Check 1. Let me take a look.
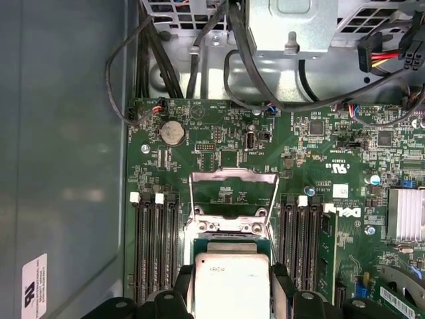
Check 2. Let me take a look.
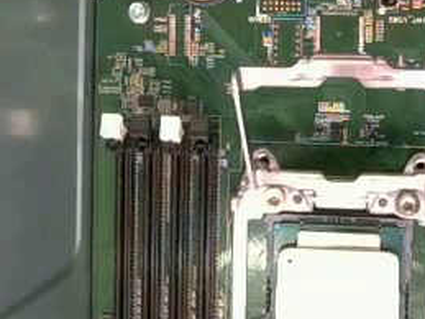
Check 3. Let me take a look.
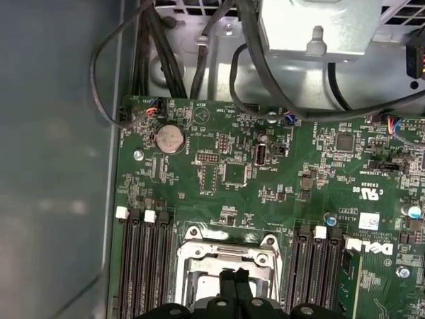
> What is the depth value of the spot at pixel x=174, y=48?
Depth: 22.1 cm.
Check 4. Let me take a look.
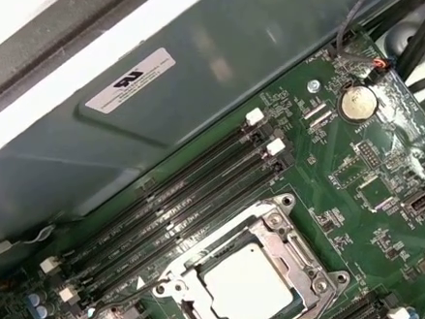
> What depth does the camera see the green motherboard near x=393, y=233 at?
Around 21.3 cm.
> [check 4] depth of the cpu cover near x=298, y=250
About 21.5 cm.
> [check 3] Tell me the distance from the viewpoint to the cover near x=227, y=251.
That's 19.8 cm.
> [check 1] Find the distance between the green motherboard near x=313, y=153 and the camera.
I'd estimate 22.4 cm.
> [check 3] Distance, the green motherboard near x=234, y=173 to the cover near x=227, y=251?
Around 5.5 cm.
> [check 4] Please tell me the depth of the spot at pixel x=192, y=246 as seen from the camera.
Roughly 23.0 cm.
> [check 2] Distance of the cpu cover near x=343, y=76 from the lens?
22.0 cm.
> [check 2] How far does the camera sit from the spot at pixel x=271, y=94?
Its depth is about 22.9 cm.
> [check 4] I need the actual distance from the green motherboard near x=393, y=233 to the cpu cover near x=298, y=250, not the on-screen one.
It comes to 5.7 cm.
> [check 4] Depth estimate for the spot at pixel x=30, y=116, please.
Maybe 9.0 cm.
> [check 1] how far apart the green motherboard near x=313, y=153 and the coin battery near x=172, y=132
~12.1 cm
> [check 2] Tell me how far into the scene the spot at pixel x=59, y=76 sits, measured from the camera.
About 22.2 cm.
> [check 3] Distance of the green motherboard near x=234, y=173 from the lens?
Estimated at 20.2 cm.
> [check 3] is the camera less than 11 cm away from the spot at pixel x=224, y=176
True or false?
False.
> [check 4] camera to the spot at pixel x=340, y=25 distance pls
Maybe 21.7 cm.
